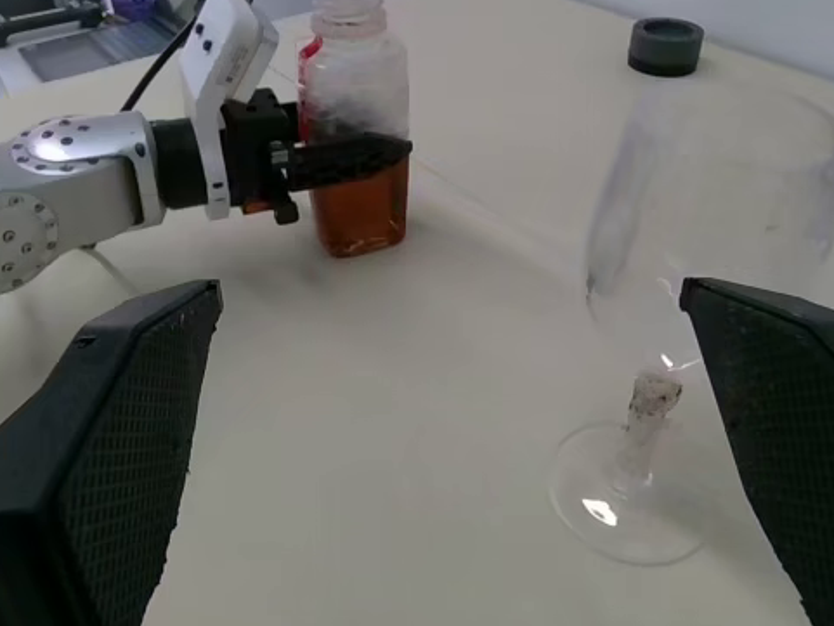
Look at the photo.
If this image had been mistakenly mirrored left-to-right, on which side of the cap @ (666,45) would the bottle @ (354,63) appear, left or right? -> Right
In a horizontally flipped copy of this photo, which side of the bottle @ (354,63) would the cap @ (666,45) be on: right or left? -> Left
